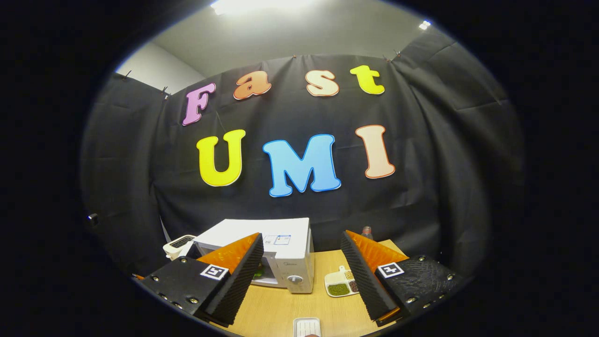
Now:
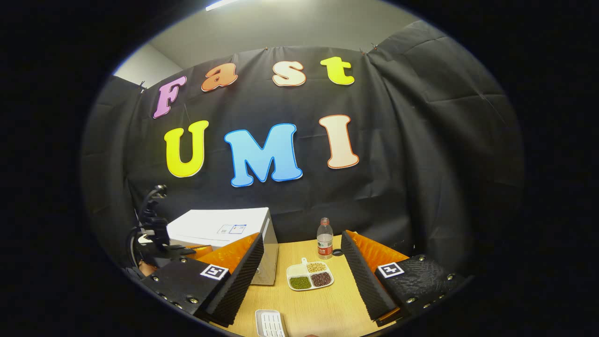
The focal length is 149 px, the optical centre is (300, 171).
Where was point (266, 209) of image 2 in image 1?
[307, 220]
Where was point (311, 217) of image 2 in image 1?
[348, 226]
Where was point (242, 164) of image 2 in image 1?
[281, 174]
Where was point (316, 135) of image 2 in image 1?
[353, 145]
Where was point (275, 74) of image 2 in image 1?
[308, 83]
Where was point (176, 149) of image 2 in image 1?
[210, 158]
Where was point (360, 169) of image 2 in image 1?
[395, 178]
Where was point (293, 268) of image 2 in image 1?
[331, 276]
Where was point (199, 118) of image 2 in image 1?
[235, 127]
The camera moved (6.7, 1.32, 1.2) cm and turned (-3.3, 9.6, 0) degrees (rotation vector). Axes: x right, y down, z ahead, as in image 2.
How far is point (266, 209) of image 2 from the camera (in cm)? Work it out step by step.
In image 1: (307, 220)
Lens distortion: too large to triangulate
Depth by eye ≈ 58.3 cm
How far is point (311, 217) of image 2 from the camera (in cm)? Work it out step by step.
In image 1: (348, 226)
Lens distortion: too large to triangulate
Depth by eye ≈ 67.6 cm
